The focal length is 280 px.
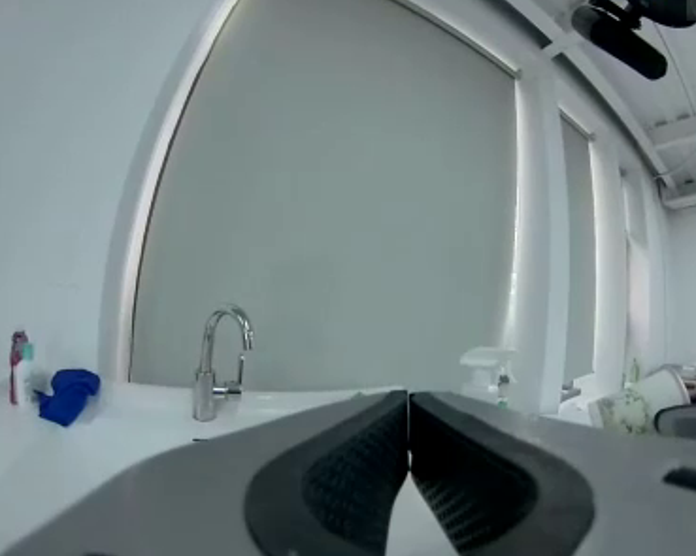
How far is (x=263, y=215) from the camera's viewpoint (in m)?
0.87

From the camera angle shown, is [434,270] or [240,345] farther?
[434,270]

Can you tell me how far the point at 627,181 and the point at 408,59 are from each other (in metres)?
2.89

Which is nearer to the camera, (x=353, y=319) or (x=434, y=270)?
(x=353, y=319)

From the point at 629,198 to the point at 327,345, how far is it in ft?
11.05

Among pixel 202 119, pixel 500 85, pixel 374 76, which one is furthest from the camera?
pixel 500 85

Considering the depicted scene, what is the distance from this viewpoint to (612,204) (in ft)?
5.44

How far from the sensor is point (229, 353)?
0.83 metres

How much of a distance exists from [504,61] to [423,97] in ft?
2.95

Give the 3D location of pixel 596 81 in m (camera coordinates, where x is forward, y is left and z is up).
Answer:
(1.314, -1.787, 1.473)

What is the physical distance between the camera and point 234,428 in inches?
22.91

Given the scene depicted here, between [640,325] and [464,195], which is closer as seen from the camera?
[464,195]

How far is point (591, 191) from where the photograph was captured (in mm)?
1750

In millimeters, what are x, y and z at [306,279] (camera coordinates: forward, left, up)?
(919, 133, -6)

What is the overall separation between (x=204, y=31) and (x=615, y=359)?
3.06m

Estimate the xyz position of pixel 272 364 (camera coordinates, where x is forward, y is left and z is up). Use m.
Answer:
(0.873, 0.235, -0.266)

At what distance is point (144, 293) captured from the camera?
29.43 inches

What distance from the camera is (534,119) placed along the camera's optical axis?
1.30 meters

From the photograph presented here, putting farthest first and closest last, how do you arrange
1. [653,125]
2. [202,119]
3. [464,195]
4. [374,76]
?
[653,125] → [464,195] → [374,76] → [202,119]

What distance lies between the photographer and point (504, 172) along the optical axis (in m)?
1.31

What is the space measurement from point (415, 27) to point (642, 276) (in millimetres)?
3006

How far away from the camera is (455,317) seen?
115.2 cm

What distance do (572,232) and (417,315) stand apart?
1.46 meters
